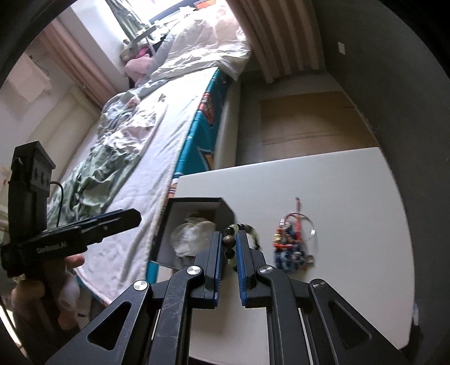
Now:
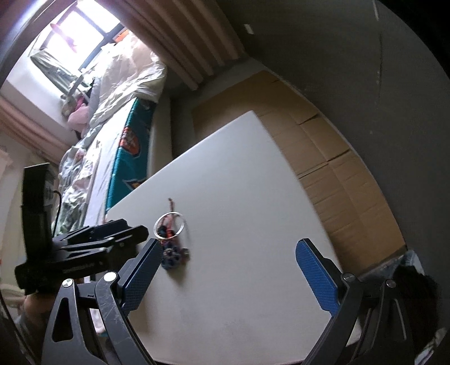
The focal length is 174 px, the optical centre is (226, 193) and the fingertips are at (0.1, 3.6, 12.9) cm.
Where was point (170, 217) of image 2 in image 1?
[297, 217]
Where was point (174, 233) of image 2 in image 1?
[302, 237]
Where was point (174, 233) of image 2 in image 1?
[302, 237]
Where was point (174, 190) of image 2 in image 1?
[291, 188]
